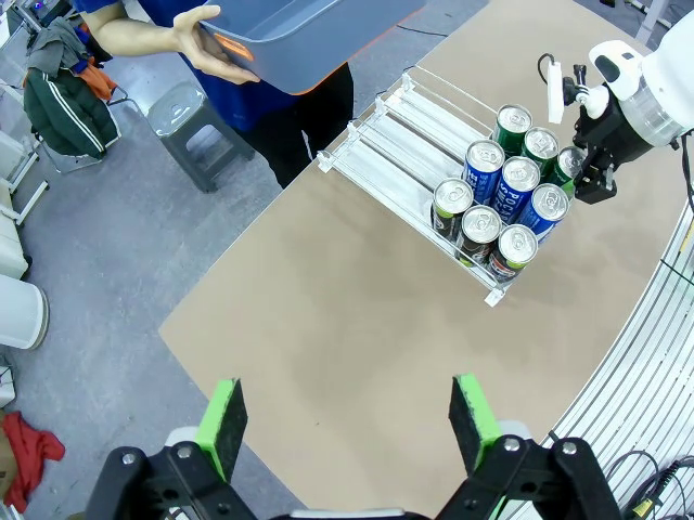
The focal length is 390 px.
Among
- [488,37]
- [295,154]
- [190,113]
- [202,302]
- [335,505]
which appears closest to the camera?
[335,505]

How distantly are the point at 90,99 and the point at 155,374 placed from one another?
148.7 cm

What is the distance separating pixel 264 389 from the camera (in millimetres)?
589

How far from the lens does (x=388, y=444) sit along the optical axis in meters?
0.53

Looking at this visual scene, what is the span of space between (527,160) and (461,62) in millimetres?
349

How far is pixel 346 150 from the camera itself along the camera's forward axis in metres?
0.67

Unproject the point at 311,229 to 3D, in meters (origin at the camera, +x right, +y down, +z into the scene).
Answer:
(-0.061, -0.057, 0.647)

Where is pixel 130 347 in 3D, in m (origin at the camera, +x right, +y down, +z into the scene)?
(-1.043, 0.404, 1.641)

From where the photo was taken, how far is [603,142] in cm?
35.4

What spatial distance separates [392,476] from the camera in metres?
0.52

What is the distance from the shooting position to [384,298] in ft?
1.95

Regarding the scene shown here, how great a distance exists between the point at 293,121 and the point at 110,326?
149.5cm

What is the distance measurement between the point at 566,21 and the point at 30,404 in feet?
9.66

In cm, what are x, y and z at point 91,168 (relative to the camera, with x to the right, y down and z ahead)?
(-160.0, -59.0, 201.5)

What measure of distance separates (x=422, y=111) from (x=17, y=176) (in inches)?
119.66

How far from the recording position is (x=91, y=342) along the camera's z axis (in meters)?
1.68

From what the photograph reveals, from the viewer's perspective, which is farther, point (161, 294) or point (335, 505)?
point (161, 294)

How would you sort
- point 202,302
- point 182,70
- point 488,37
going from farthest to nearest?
point 182,70
point 488,37
point 202,302

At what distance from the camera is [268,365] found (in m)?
0.60

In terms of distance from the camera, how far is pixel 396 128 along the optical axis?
26.15 inches

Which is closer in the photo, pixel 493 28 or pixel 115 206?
pixel 493 28

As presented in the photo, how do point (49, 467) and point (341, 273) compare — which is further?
point (49, 467)

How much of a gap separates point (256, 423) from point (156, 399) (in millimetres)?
1269
